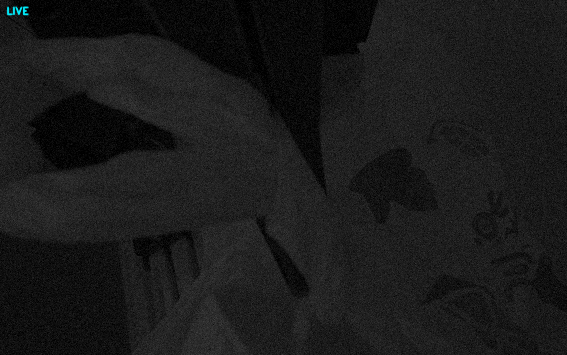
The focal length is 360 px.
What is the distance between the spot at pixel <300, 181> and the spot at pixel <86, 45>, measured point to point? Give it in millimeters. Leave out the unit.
51
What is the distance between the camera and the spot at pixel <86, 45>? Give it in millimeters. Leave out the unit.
85
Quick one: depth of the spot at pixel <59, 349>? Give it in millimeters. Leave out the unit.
448
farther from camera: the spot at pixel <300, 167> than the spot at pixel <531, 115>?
Nope.
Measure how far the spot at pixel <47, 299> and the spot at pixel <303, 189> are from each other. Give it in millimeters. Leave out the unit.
512
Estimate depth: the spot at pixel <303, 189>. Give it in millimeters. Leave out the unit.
79
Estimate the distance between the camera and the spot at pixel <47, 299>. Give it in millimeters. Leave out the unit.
487
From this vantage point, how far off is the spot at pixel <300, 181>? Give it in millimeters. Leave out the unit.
79
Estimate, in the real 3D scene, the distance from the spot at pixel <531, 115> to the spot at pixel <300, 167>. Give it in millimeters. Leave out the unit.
334
